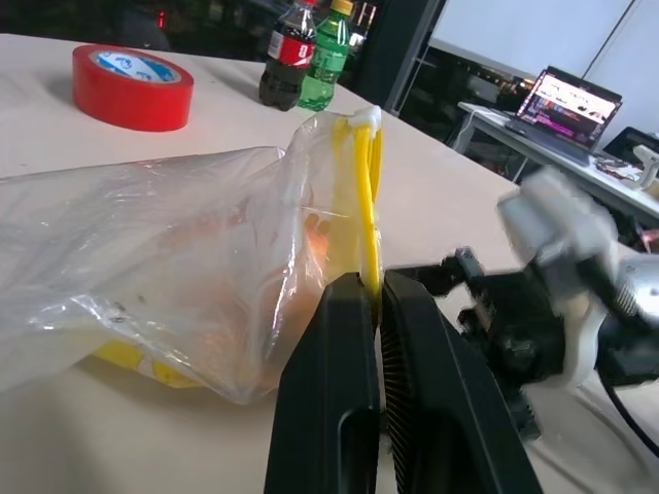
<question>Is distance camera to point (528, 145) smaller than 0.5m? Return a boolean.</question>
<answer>false</answer>
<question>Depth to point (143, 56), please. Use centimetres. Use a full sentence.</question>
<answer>Point (143, 56) is at a depth of 41.5cm.</answer>
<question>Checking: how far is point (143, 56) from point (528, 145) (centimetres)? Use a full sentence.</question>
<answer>A straight line from point (143, 56) to point (528, 145) would be 101.1cm long.</answer>
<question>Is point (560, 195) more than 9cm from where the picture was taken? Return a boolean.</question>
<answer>true</answer>
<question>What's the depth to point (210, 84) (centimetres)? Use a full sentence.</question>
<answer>Looking through the camera, point (210, 84) is about 54.1cm away.</answer>
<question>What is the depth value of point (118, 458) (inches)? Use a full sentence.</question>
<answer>The range from the camera to point (118, 458) is 5.7in.</answer>
